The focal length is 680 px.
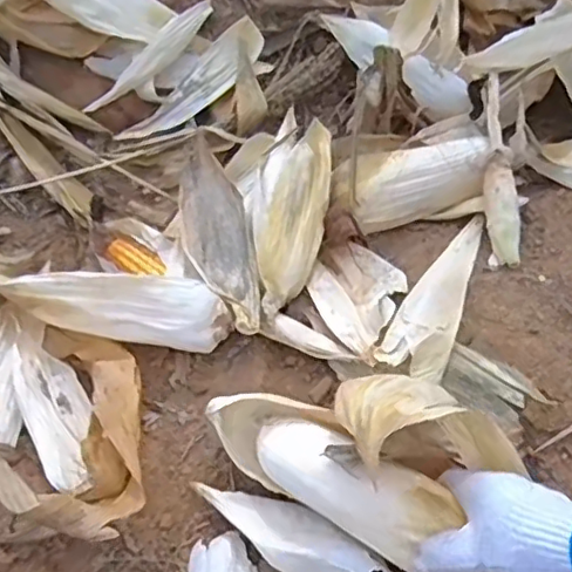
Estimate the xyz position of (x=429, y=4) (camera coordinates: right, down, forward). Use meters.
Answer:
(0.184, -0.360, 0.882)

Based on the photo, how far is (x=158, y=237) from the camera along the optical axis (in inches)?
29.58

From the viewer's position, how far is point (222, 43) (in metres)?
0.89

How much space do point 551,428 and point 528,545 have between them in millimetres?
188

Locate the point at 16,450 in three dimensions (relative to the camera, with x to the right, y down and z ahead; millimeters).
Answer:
(-240, 147, 609)

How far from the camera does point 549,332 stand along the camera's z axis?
647 mm

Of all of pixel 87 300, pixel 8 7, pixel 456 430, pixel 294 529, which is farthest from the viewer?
pixel 8 7

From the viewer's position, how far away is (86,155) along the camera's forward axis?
33.56 inches

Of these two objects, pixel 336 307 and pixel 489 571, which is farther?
pixel 336 307

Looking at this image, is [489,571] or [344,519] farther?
[344,519]

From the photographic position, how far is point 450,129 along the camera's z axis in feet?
2.69

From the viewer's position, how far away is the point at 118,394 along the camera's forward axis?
595mm

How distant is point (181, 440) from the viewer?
63.8 centimetres

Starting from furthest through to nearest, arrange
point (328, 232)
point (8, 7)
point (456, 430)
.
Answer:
1. point (8, 7)
2. point (328, 232)
3. point (456, 430)

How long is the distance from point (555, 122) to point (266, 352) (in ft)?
1.67

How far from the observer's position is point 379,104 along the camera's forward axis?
2.532 feet

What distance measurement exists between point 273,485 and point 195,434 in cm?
10.3

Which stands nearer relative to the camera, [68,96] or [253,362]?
[253,362]

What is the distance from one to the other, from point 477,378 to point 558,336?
0.09 meters

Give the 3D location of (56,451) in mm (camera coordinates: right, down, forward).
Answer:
(-193, 140, 574)

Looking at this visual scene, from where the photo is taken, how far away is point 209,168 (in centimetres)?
72.8

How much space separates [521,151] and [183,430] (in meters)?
0.49

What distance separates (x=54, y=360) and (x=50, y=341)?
22 mm
